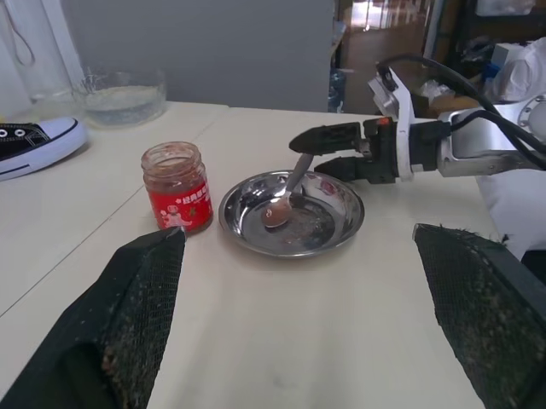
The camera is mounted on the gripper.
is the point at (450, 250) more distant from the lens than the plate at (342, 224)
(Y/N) N
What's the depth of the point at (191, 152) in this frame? 31.1 centimeters
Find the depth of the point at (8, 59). 56.9 centimeters
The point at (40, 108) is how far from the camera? 58.4 centimeters
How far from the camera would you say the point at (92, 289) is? 6.4 centimeters
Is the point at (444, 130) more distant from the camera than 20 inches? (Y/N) N
